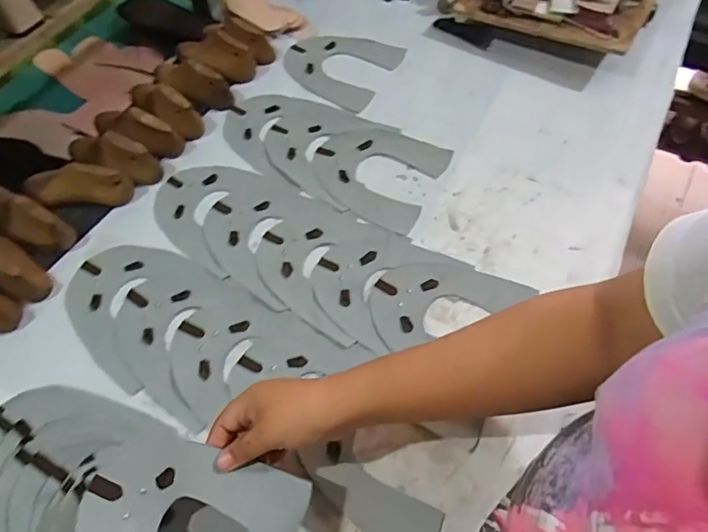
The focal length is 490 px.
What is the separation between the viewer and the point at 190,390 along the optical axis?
0.496 m

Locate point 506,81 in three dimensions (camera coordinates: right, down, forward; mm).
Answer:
(225, -272, 723)

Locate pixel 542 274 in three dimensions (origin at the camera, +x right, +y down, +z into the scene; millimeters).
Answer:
(213, 10, 553)

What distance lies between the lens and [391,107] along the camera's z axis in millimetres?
686

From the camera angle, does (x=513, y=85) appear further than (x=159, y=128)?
Yes

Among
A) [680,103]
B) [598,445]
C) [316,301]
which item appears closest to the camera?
[598,445]

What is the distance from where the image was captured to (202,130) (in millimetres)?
681

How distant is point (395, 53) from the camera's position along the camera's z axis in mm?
751

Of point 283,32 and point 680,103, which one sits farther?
point 680,103

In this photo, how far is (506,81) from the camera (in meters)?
0.725

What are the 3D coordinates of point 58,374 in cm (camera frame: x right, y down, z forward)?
(-30.7, 11.3, 50.6)

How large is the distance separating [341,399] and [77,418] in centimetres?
26.8

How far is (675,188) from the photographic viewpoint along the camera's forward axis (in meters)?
1.462

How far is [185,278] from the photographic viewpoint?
1.838ft

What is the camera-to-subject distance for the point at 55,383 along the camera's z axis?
0.502 meters

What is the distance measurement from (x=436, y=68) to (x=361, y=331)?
1.436ft

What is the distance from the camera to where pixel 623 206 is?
583mm

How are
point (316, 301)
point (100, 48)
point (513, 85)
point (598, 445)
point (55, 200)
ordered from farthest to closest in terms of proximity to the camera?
point (100, 48) > point (513, 85) > point (55, 200) > point (316, 301) > point (598, 445)

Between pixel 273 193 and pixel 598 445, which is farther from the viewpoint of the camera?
pixel 273 193

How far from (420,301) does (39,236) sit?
1.450ft

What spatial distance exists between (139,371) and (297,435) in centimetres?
23.3

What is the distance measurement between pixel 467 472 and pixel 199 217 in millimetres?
419

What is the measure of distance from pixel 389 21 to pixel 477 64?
0.172m
